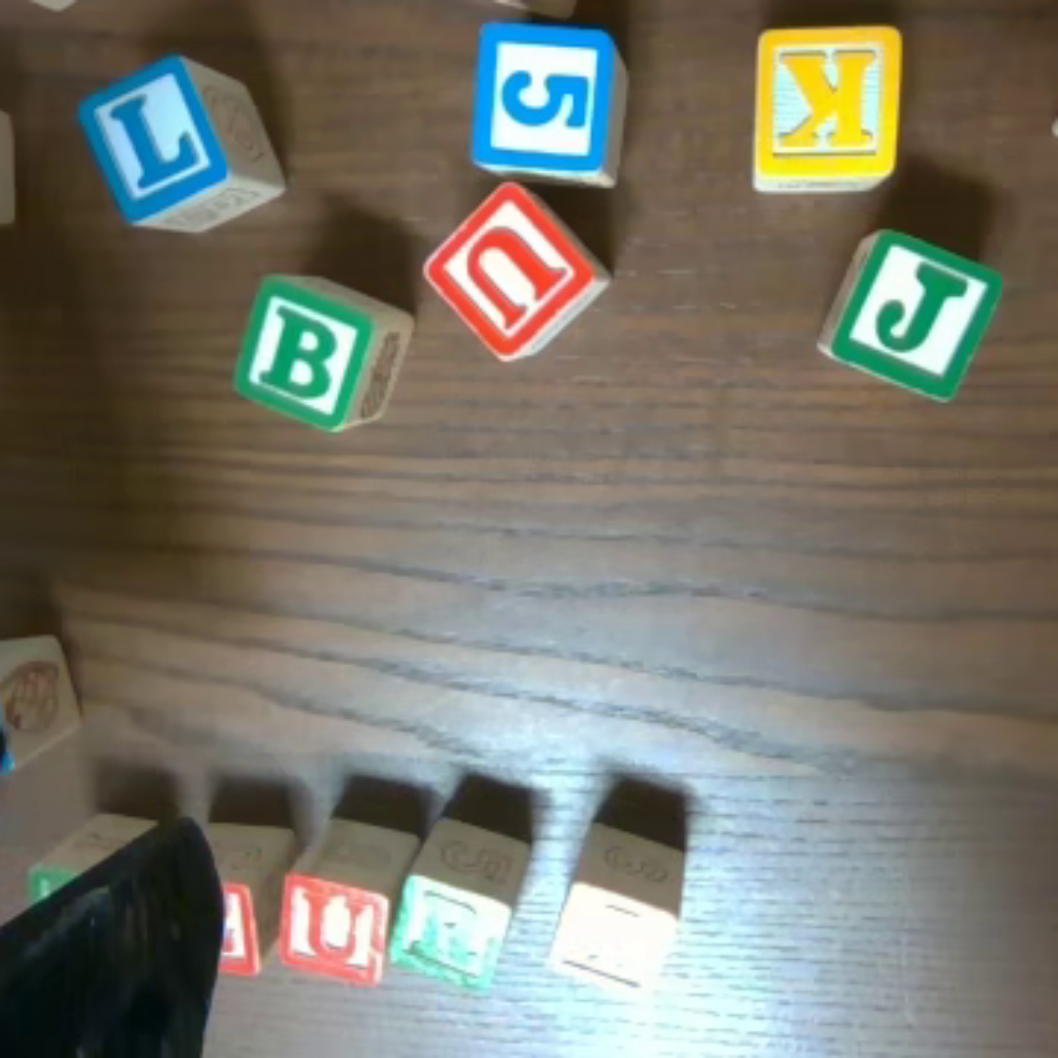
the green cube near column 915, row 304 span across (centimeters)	3
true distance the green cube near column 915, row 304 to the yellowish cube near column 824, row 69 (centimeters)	5
